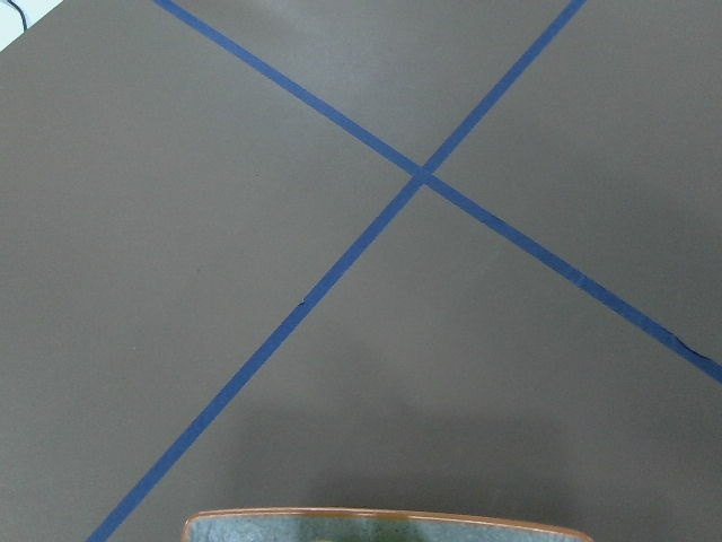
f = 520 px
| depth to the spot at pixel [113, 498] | 34.0cm. |
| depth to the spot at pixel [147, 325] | 37.9cm. |
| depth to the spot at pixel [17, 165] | 44.0cm. |
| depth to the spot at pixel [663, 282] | 35.4cm. |
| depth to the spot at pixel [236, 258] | 39.1cm. |
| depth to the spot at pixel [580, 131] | 40.0cm. |
